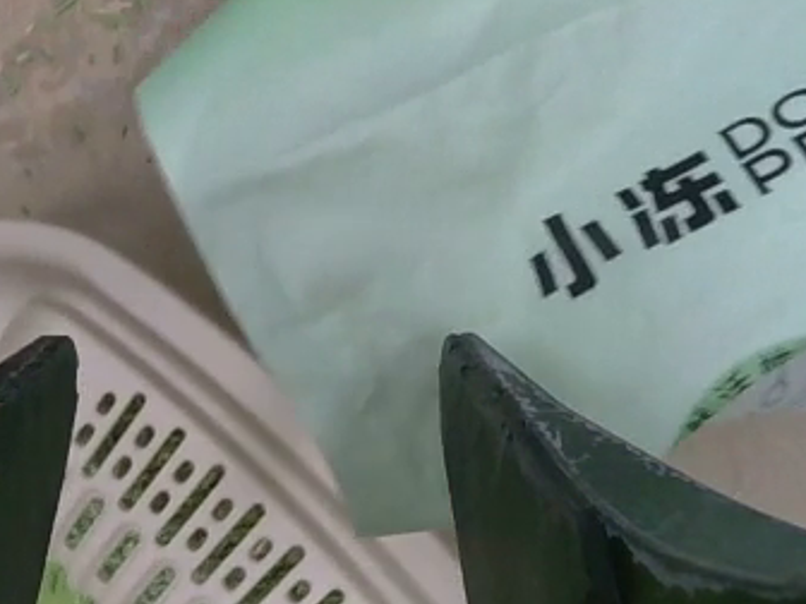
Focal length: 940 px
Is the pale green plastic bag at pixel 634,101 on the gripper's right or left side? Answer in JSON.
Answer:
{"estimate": "right"}
